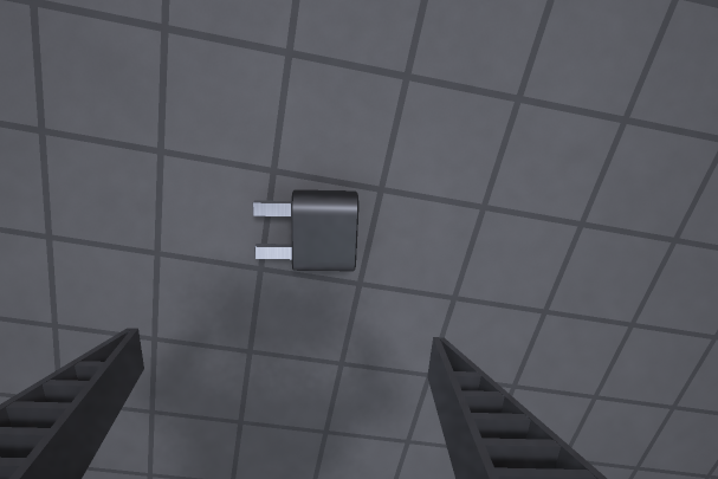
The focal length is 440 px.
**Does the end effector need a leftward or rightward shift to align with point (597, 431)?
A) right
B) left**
A

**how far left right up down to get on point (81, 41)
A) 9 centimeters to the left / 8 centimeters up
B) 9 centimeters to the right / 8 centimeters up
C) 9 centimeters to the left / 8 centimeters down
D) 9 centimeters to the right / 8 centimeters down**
A

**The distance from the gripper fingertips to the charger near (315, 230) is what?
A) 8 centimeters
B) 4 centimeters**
A

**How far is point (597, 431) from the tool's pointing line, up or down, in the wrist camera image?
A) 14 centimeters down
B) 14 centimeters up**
A

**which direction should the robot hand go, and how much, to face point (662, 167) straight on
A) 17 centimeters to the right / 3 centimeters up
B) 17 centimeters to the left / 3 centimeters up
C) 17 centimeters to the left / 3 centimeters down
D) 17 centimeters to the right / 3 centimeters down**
A

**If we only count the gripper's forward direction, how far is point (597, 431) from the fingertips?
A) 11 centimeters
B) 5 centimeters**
A

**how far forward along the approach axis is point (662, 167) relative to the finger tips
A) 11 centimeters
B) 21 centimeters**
A

